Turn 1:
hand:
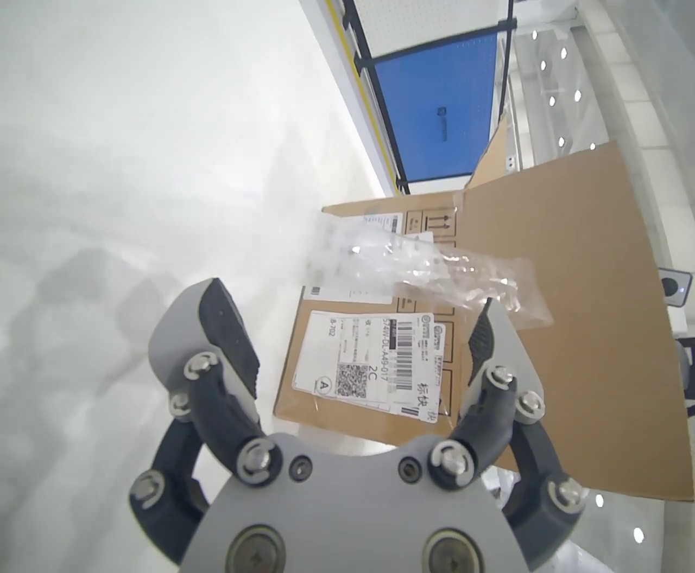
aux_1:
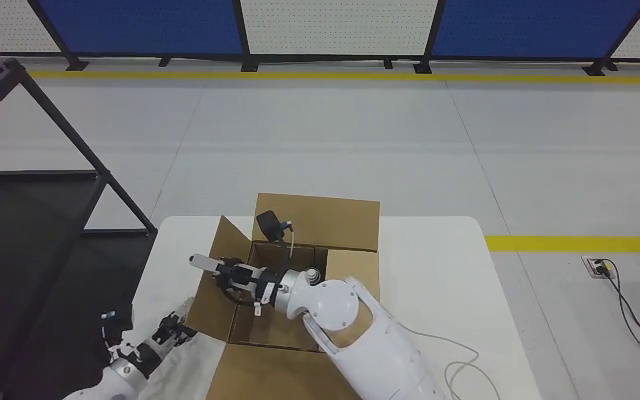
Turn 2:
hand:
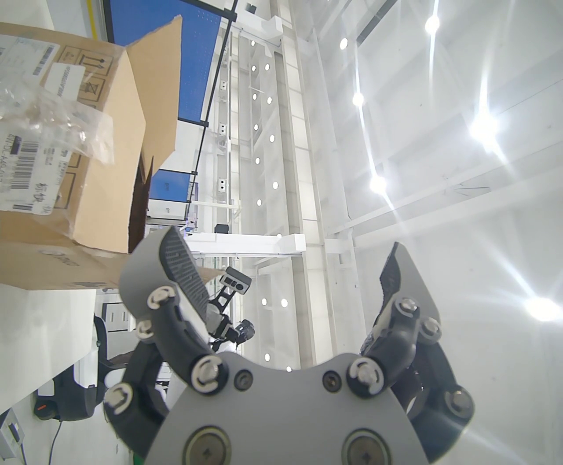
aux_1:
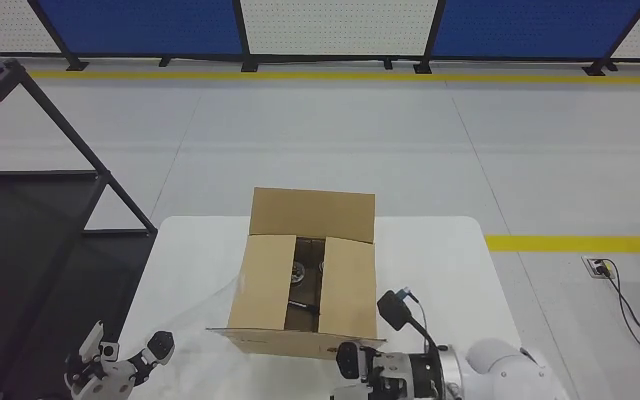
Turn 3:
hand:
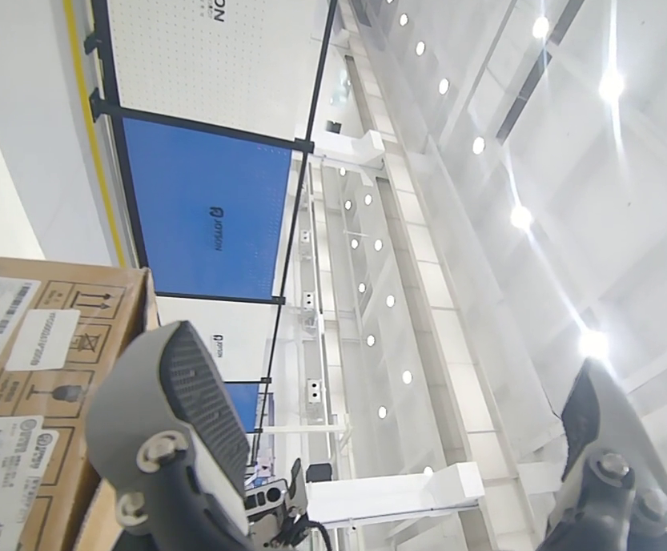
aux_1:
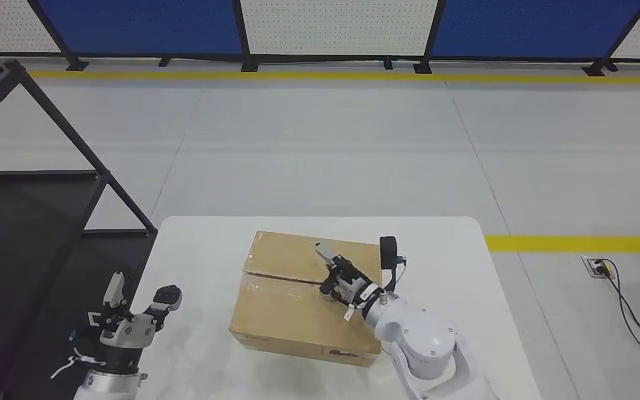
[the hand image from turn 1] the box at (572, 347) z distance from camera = 14.9 centimetres
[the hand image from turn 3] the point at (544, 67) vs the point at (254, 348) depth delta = 146.0 centimetres
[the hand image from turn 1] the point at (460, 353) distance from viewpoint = 19.5 centimetres
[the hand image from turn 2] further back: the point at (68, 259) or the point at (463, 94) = the point at (463, 94)
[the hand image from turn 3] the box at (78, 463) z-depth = 19.3 centimetres
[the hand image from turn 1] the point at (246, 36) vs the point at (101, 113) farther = the point at (246, 36)
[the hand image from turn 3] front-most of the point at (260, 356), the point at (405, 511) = the point at (260, 356)
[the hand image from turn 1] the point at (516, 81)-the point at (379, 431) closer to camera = the point at (379, 431)
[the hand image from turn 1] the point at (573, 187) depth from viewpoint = 18.3 centimetres
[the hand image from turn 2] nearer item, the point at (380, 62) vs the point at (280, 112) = the point at (380, 62)
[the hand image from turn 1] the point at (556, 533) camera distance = 5.1 centimetres
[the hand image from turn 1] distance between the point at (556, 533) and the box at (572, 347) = 13.1 centimetres
